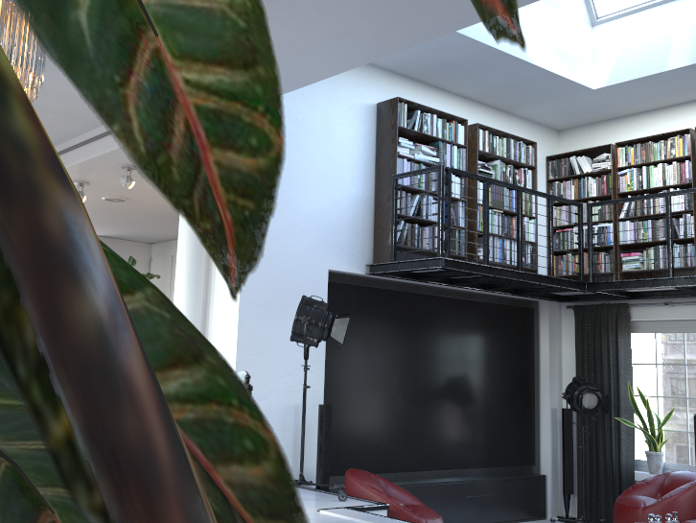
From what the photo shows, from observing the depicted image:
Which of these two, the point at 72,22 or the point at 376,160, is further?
the point at 376,160

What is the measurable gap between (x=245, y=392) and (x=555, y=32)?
8.67m

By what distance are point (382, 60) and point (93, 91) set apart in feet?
25.0

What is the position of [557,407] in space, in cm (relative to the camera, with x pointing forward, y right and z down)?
(1001, 239, 166)

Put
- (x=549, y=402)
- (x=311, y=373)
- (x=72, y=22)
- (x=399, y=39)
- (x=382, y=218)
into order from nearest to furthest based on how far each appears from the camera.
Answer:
(x=72, y=22)
(x=399, y=39)
(x=311, y=373)
(x=382, y=218)
(x=549, y=402)

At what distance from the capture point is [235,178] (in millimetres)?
883

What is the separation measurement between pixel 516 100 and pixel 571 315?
261 centimetres

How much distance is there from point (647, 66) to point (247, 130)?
8.48 meters

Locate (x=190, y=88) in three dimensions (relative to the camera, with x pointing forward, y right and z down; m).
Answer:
(0.86, -0.16, -0.18)

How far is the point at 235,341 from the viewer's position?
7.10 metres

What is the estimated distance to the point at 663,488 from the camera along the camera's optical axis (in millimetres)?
8600

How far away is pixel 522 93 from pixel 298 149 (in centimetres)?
285

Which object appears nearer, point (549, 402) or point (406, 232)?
point (406, 232)

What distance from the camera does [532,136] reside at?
33.2 ft

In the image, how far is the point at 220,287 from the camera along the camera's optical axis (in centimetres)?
737

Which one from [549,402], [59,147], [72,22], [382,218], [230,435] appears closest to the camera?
[230,435]

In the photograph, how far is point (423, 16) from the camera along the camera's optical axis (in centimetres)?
559

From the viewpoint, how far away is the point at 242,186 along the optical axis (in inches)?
34.8

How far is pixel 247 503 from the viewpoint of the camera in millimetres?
573

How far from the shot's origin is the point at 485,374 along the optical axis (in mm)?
9384

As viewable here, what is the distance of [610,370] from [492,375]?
1.30 m

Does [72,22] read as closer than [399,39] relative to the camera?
Yes

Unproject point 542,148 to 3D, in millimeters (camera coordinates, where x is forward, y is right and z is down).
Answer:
(10241, 2313, -1355)
